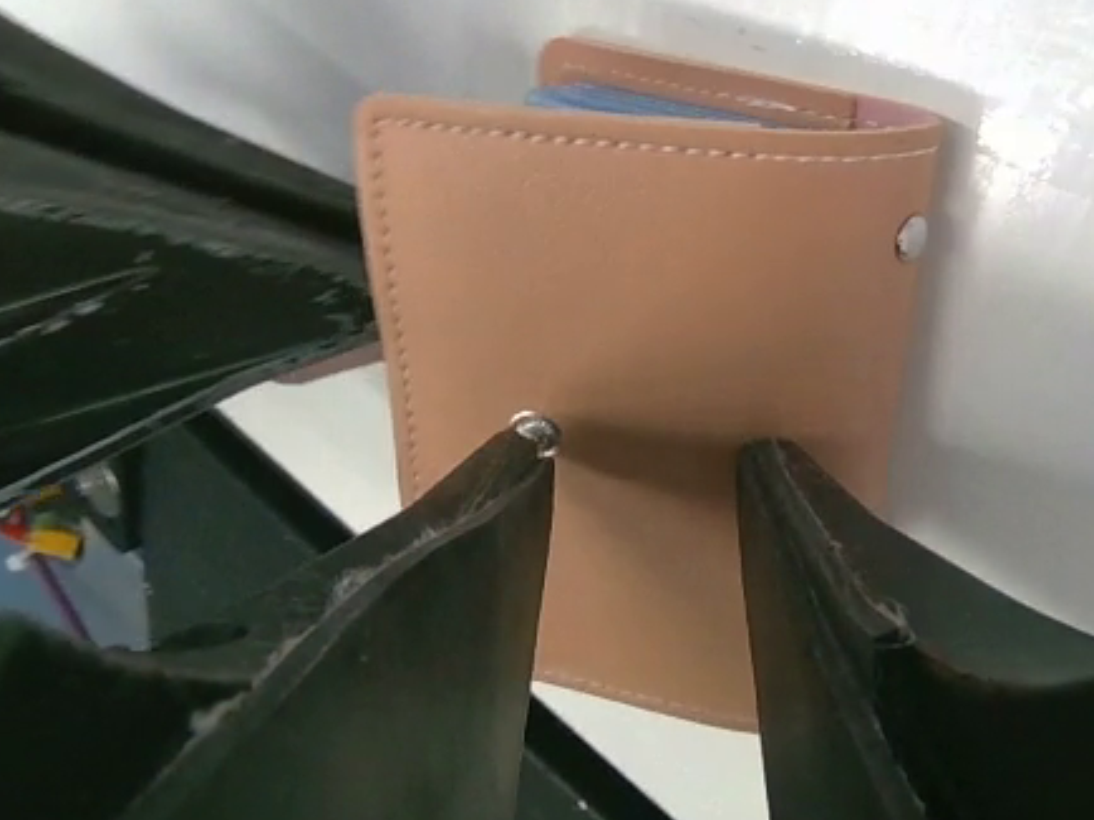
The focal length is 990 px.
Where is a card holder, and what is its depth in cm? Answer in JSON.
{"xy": [684, 286], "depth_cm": 14.1}
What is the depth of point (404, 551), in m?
0.09
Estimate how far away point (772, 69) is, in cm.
15.2
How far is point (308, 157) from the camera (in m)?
0.23
